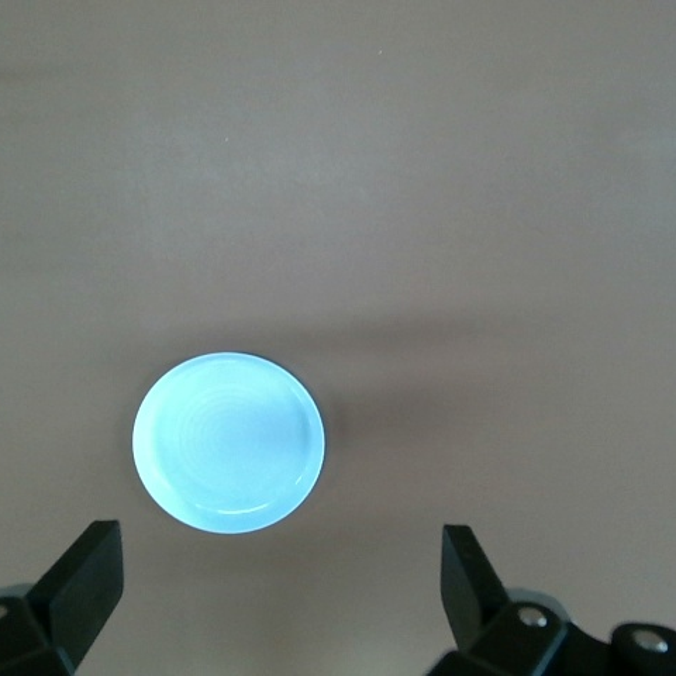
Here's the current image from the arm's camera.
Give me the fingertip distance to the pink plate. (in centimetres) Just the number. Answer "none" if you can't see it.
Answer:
none
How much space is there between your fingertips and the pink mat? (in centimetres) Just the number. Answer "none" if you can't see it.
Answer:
none
